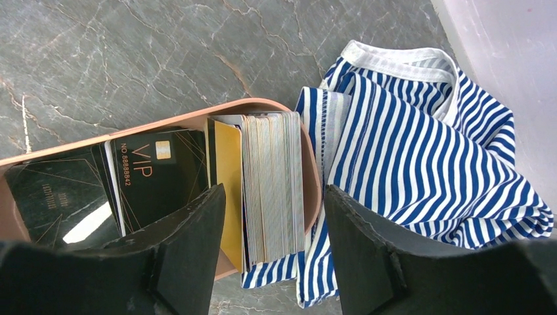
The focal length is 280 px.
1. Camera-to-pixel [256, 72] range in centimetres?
20.6cm
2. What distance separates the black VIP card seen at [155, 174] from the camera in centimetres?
17.2cm
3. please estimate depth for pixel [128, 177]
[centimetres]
16.5cm
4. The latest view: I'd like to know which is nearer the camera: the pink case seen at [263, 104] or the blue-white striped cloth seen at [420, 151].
the pink case
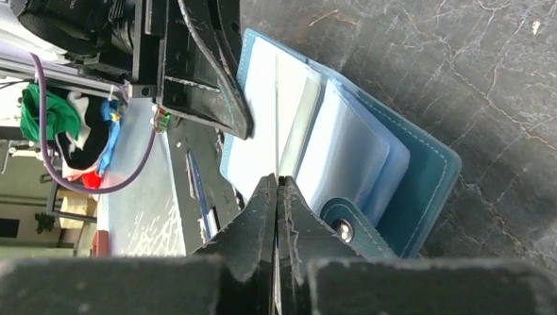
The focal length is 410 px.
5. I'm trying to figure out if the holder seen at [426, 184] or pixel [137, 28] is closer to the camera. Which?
the holder seen at [426, 184]
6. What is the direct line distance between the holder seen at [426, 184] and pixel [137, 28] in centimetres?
22.2cm
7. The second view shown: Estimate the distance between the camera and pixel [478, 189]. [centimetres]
16.9cm
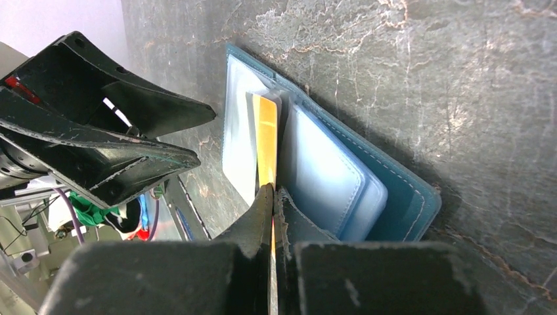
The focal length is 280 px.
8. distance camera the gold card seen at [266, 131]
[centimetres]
13.8cm
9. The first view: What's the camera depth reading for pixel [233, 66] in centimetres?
20.0cm
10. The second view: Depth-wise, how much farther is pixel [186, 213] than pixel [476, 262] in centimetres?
41.9cm
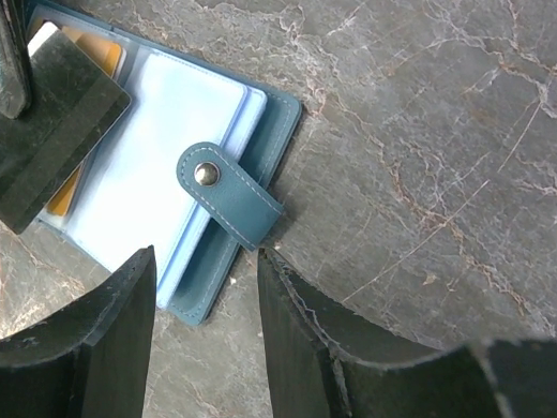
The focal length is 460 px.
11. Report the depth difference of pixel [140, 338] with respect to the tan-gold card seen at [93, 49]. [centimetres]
-9.6cm
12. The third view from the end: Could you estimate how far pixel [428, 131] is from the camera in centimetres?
19.5cm
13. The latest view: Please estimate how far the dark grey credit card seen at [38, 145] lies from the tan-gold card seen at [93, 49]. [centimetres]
5.1cm
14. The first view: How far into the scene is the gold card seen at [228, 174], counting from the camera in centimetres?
16.1cm
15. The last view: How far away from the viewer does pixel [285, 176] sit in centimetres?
19.1cm
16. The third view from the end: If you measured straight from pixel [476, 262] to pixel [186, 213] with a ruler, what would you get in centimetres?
43.8cm
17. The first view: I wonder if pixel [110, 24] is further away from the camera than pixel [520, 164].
nope
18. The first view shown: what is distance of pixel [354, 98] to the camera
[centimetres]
19.3cm
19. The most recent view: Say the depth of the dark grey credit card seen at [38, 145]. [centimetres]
19.6cm
